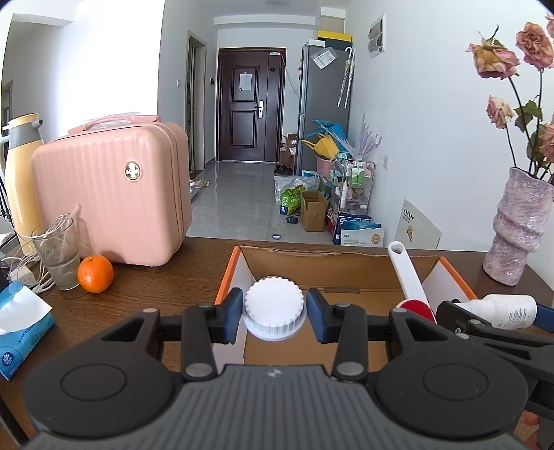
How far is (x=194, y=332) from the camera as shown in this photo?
0.257ft

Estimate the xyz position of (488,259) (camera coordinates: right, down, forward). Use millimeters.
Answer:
(483, 65, 439)

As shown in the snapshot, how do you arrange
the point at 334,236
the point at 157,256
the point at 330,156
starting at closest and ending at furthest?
the point at 157,256 → the point at 334,236 → the point at 330,156

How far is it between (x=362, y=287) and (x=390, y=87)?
172.4 centimetres

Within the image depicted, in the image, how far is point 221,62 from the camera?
3.799 metres

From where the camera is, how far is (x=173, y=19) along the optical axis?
1963 millimetres

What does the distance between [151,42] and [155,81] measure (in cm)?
45.5

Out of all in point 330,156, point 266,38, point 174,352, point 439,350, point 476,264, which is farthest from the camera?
point 266,38

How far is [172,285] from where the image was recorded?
385mm

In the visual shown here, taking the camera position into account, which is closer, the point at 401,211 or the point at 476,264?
the point at 476,264

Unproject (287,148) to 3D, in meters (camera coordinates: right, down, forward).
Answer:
(0.181, -1.319, 3.993)

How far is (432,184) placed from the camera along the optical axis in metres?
1.086

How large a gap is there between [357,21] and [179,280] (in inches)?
120.41

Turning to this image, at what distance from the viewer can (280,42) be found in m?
3.586

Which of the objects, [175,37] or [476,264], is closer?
[476,264]

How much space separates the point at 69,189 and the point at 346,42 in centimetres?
308.4

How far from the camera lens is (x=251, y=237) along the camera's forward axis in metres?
2.161

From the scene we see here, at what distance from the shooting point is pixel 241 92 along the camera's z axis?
4068 millimetres

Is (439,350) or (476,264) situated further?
(476,264)

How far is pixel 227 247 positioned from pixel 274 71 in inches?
172.75

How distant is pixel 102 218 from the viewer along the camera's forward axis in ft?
1.172

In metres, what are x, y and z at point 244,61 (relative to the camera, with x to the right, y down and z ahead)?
(-0.549, -2.954, 3.796)

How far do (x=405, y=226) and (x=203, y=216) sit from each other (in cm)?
184.8
